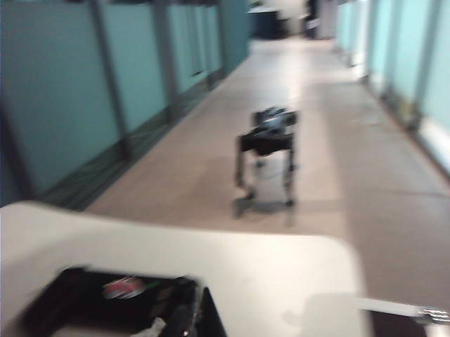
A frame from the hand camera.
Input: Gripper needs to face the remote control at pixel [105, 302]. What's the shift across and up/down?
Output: 15.8 cm left, 29.2 cm down
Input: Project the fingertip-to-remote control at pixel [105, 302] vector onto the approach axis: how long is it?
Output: 20.2 cm
